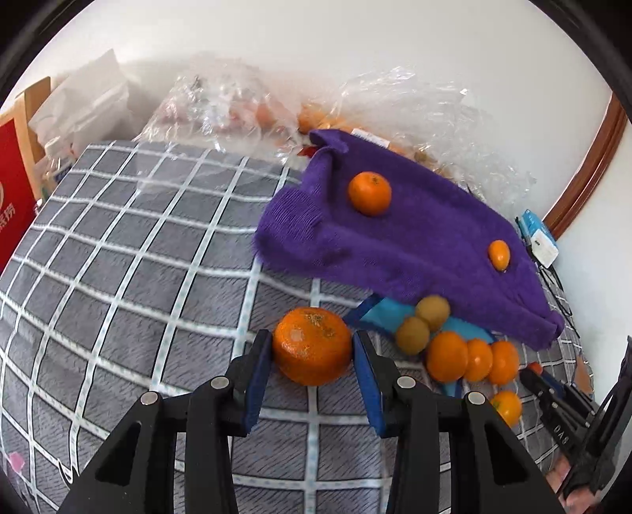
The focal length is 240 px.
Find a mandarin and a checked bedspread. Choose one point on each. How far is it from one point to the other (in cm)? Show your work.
Mandarin: at (312, 346), depth ≈ 10.1 cm
Checked bedspread: at (138, 257), depth ≈ 13.5 cm
Difference across the image ≈ 12.5 cm
Depth difference = 13.5 - 10.1 = 3.4 cm
Distance = √(difference across the image² + depth difference²) = √(12.5² + 3.4²) = 13.0 cm
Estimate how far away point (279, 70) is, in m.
0.302
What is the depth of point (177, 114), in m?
0.191
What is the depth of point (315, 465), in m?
0.094
